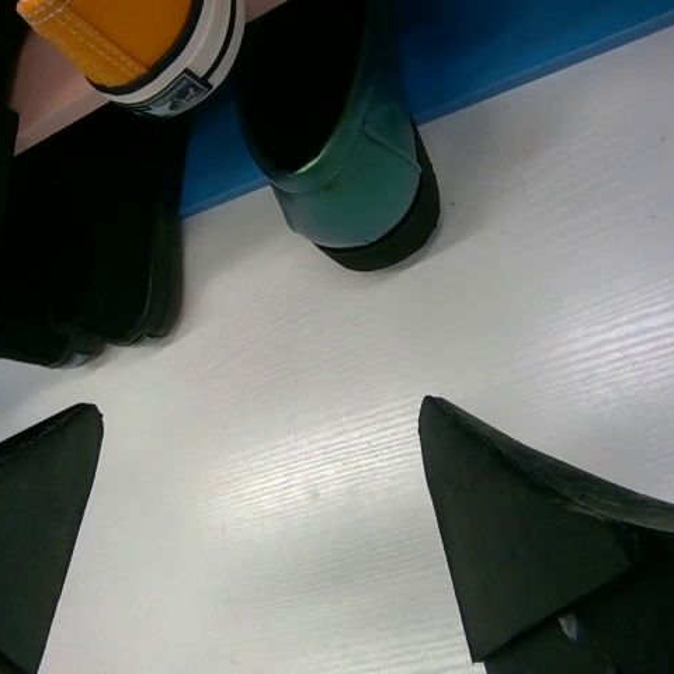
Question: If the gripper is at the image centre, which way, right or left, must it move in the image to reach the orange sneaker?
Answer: left

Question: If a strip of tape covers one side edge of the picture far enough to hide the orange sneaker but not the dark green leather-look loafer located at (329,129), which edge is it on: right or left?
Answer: left

